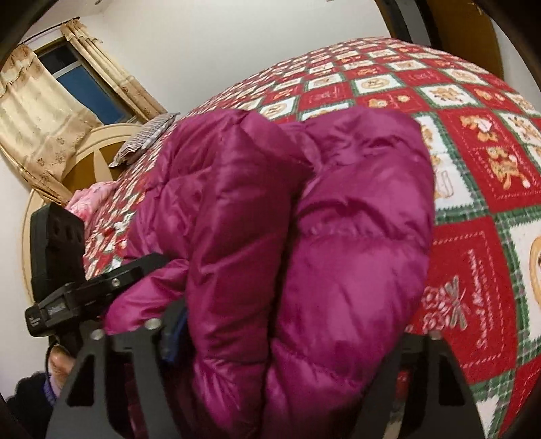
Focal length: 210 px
The depth of the point at (x=113, y=114) is 51 in.
The depth of the point at (x=214, y=358) is 3 in.
The depth of the point at (x=128, y=130) is 54 in.
